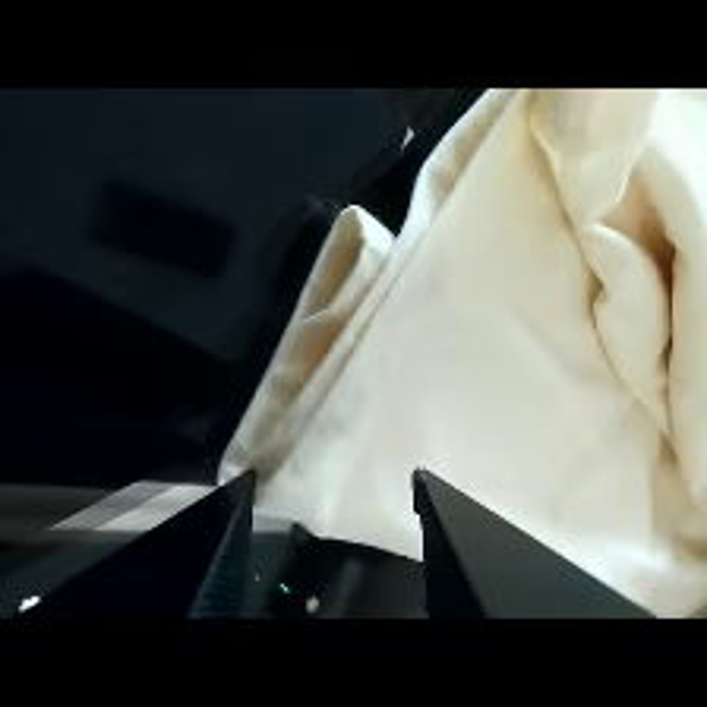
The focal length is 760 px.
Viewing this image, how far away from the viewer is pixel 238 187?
0.524 ft

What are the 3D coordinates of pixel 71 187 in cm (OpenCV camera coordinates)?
(-4.7, -3.2, 13.7)

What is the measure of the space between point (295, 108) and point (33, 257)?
6.4 cm

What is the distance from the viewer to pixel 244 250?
16.5 cm

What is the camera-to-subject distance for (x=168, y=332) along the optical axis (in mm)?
158

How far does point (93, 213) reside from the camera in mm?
141

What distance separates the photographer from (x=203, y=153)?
0.152 metres

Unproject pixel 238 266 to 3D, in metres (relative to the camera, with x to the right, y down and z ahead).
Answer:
(-0.020, -0.021, 0.165)

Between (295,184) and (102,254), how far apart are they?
47mm

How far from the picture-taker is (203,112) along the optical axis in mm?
150

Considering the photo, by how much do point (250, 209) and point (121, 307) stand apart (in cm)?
3.5

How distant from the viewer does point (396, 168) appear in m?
0.186

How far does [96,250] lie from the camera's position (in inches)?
5.65

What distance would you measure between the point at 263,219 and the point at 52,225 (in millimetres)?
46

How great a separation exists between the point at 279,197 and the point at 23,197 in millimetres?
55

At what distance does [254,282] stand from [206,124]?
0.035 m

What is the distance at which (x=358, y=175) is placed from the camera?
180 mm

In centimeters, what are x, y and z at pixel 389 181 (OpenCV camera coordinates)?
(1.5, -4.5, 18.5)
